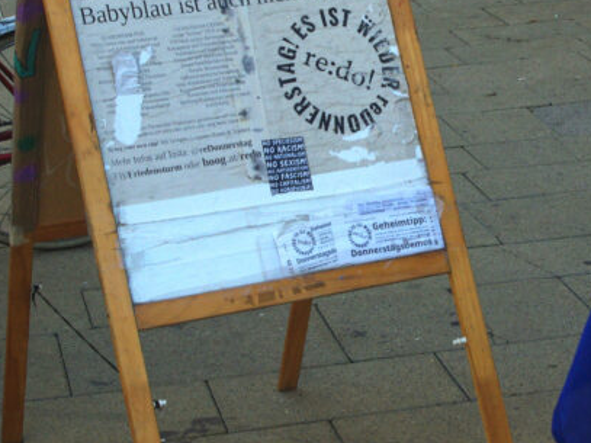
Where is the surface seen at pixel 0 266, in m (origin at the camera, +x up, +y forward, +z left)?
(-0.13, 4.79, 0.89)

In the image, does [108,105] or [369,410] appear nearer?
[108,105]

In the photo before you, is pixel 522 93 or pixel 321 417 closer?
pixel 321 417

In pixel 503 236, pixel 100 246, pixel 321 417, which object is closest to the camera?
pixel 100 246

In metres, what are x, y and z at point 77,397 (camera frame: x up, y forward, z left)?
(-0.43, 3.90, 0.54)

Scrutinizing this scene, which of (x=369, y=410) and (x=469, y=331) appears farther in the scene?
(x=369, y=410)

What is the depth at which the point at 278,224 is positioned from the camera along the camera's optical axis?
9.43 ft

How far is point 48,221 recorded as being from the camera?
11.9 feet

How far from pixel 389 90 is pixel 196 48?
0.38 meters

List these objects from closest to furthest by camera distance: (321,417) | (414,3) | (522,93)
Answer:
(321,417)
(522,93)
(414,3)

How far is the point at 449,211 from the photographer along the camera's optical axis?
2.96m

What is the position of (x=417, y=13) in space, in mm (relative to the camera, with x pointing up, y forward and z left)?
(1011, 7457, -592)

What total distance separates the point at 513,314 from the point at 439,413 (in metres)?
0.57

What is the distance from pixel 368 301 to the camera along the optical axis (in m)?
4.35

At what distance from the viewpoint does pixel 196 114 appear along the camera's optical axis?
9.40ft

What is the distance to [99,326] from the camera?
431 centimetres

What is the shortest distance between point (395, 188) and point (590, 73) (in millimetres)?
3567

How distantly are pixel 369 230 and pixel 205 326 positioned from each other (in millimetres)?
1464

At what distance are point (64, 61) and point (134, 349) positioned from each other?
0.53 meters

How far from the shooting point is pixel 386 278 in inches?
115

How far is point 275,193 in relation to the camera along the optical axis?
289 centimetres

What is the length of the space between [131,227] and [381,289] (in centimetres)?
171

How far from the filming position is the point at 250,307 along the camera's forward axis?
2.83m
